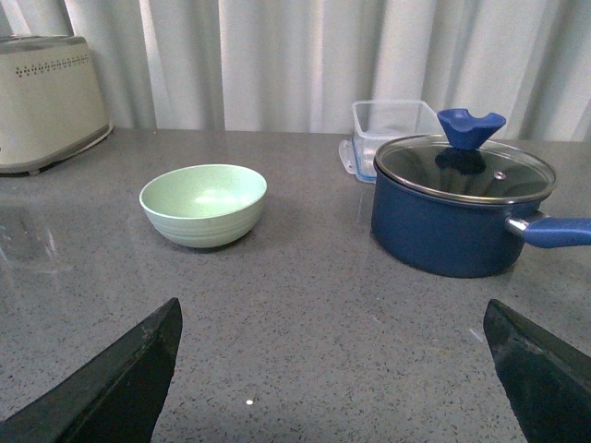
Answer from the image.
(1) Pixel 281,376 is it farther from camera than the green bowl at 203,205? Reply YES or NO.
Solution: NO
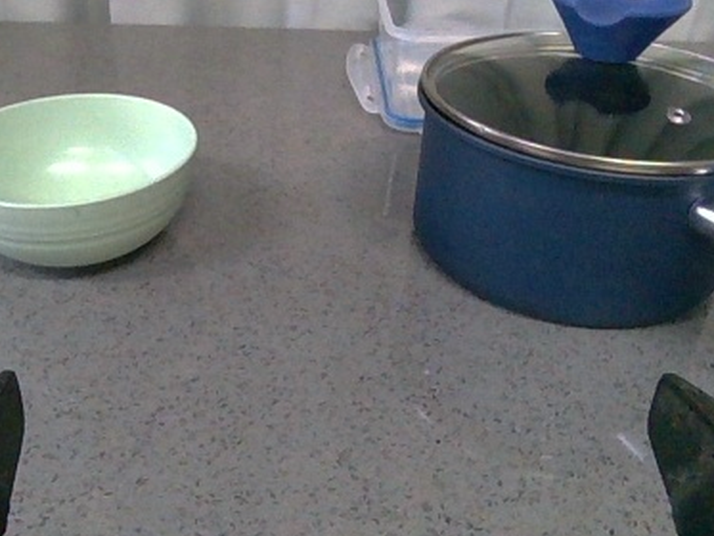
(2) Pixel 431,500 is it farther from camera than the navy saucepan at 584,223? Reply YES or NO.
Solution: NO
